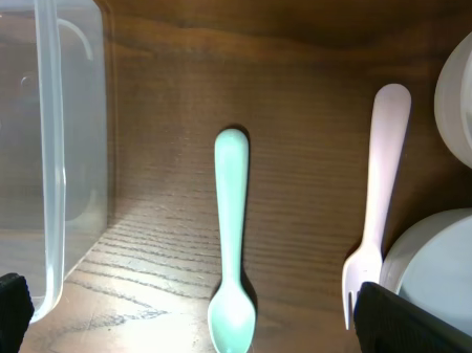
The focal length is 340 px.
### State the lateral offset of the white bowl @ <455, 262> with respect to the gripper tips. (Unit: centimetres) Number only. Positive means right.
17.6

### How far does the TCP still need to travel forward to reach the level of the white bowl @ <455, 262> in centimetres? Number only.
11.0

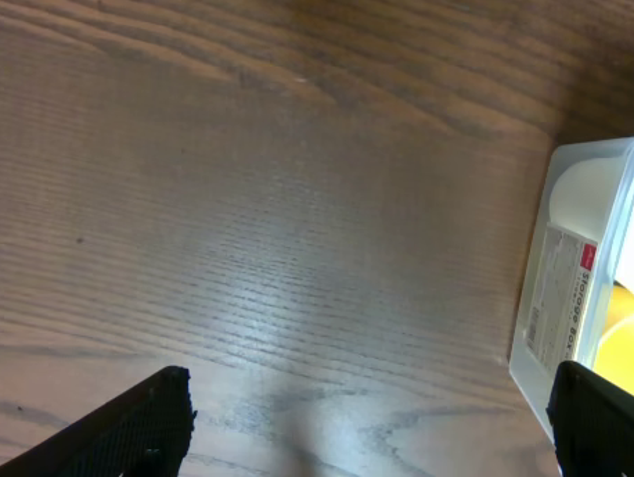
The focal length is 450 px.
### State the lateral offset of the container @ <575, 305> with respect to the gripper tips. (Unit: centimetres) Number only. Positive means right.
10.7

### How far does the TCP still need to travel forward to reach the level of the container @ <575, 305> in centimetres? Number only.
11.3

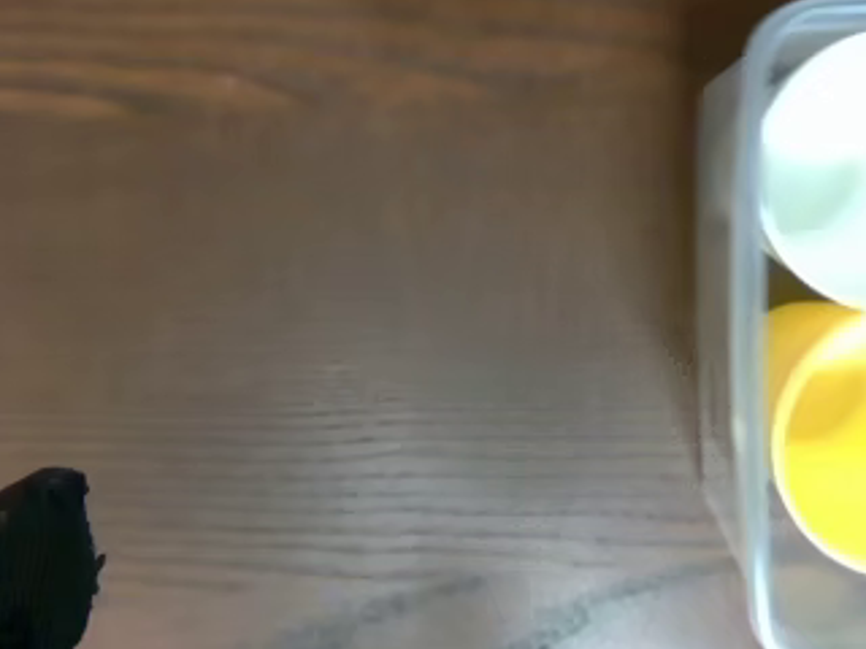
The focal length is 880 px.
### State the lateral offset of the container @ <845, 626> with respect to the gripper tips. (Unit: centimetres) Number only. Positive means right.
10.2

### How far does the TCP still need to travel forward to reach the level of the container in centimetres? Number only.
10.1

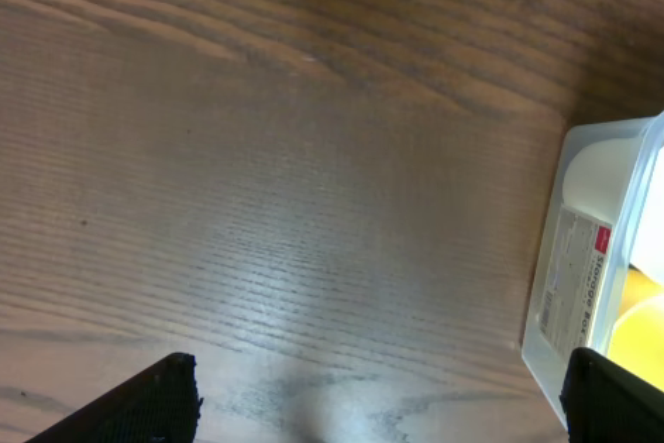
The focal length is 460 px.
### State the lateral offset of the container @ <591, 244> with respect to the gripper tips. (Unit: centimetres) Number only. Count right as positive.
11.2

### How far does the TCP still need to travel forward to reach the level of the container in centimetres? Number only.
13.0

